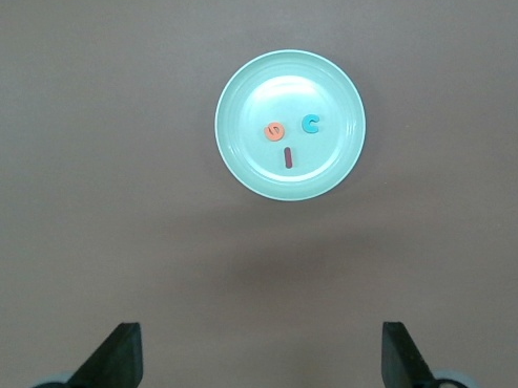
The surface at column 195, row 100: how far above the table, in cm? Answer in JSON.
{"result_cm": 0.0}

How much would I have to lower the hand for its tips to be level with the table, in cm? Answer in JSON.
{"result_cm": 40.9}

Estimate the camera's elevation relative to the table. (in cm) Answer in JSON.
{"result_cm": 56.2}

